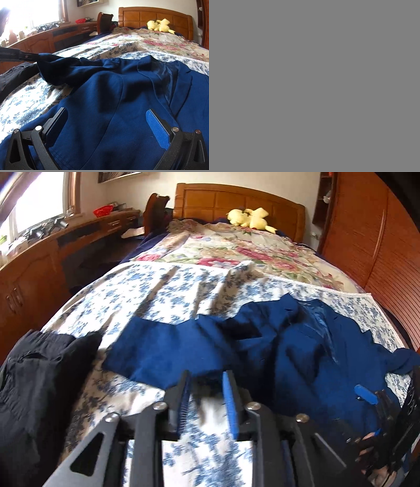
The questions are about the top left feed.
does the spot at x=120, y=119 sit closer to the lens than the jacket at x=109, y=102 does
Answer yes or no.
Yes.
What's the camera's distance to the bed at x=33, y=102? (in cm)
Roughly 21.1 centimetres.
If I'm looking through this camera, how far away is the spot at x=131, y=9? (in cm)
Roughly 126.0 centimetres.
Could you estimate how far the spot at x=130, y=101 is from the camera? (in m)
Roughly 0.190 metres.
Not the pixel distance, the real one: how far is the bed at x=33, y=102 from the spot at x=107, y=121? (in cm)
Roughly 22.1 centimetres.
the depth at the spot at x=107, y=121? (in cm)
Roughly 14.3 centimetres.
